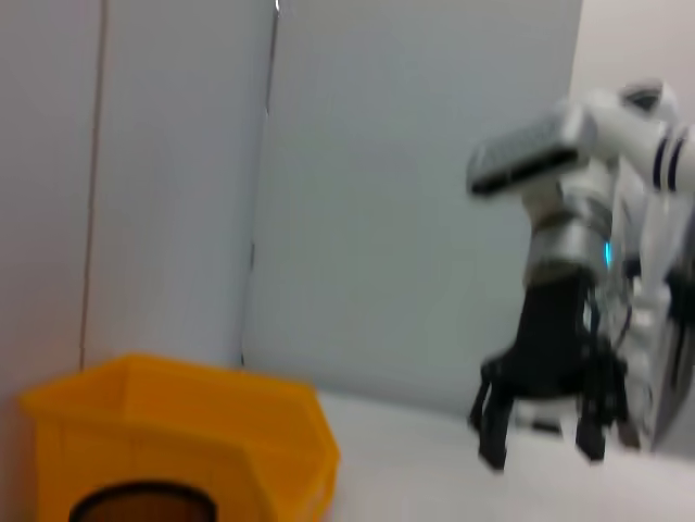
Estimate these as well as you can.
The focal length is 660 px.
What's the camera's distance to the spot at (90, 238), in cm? 56.5 cm
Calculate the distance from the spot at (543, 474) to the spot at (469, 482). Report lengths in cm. 9.4 cm
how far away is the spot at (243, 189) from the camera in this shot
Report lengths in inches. 35.0 in
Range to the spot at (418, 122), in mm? 874 mm
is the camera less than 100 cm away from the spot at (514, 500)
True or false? true
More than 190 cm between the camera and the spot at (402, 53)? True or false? false
